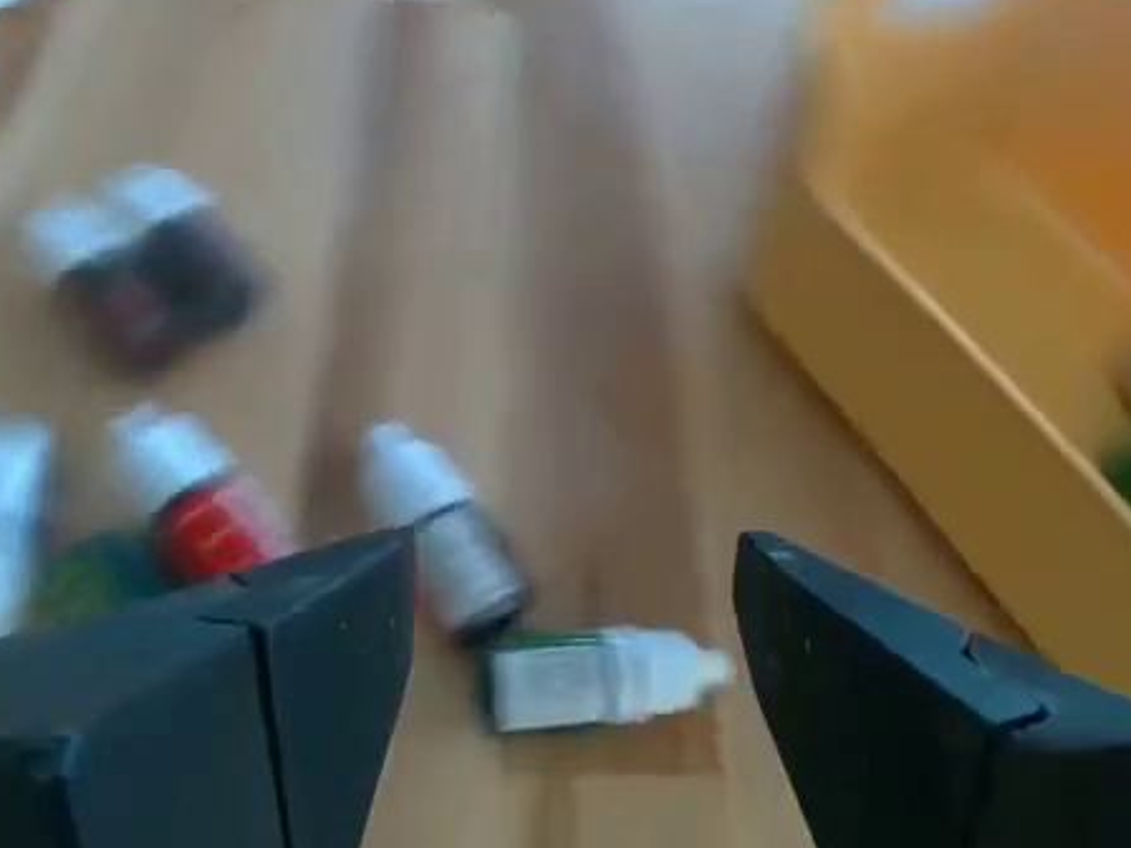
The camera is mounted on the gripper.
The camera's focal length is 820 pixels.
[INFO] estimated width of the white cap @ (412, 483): 0.7 in
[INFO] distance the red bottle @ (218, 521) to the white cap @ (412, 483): 1.5 in
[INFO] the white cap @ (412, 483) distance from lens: 6.5 in
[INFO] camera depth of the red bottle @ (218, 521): 6.0 in
